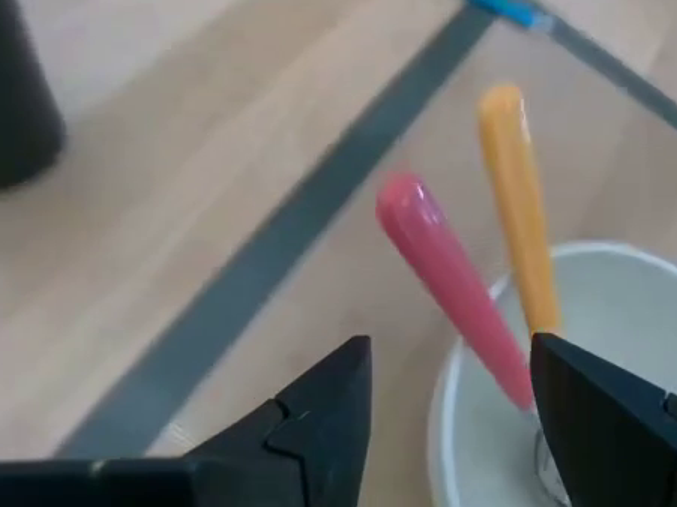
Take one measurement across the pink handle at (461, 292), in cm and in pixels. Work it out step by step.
Actual size ≈ 1.4 cm
Edges: (441, 307), (480, 279)
Size in pixels = √((480 − 441)² + (307 − 279)²) = 48 px
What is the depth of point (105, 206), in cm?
20.7
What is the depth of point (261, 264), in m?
0.22
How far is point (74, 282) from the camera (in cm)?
19.2
